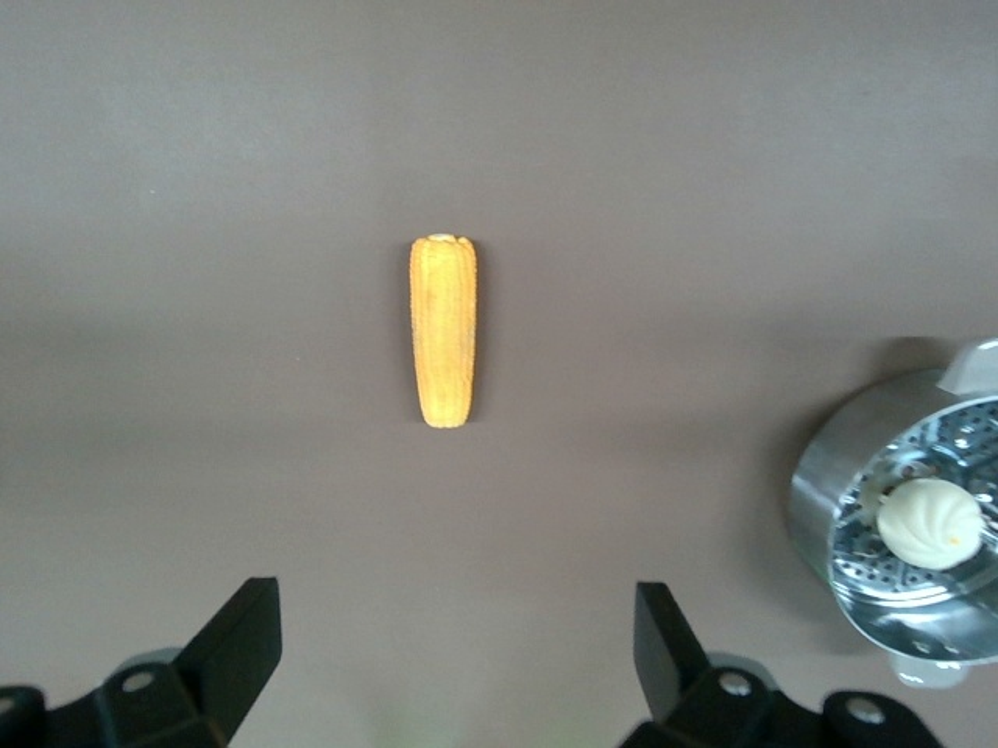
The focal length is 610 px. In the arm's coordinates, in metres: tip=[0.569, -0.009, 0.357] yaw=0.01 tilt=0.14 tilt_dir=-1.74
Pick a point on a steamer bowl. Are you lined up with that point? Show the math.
Steamer bowl: pixel (827, 488)
Going straight down, the gripper lands at: (496, 341)
Gap right in the picture ≈ 0.266 m
Gap up in the picture ≈ -0.110 m
Picture right, in the arm's axes = (cos(yaw), sin(yaw)) = (cos(0.01), sin(0.01)) = (1.000, 0.010)
Picture up, in the arm's axes = (-sin(yaw), cos(yaw)) = (-0.010, 1.000)
Move = gap right × picture right + gap up × picture up = 0.266 × (1.000, 0.010) + (-0.110) × (-0.010, 1.000) = (0.267, -0.107) m
Target = tip + move = (0.569, -0.009) + (0.267, -0.107) = (0.836, -0.116) m
Length of the move = √(0.267² + (-0.107)²) = 0.288 m
Lined up (within 0.02 m)? 0.288 ≥ 0.02, so no
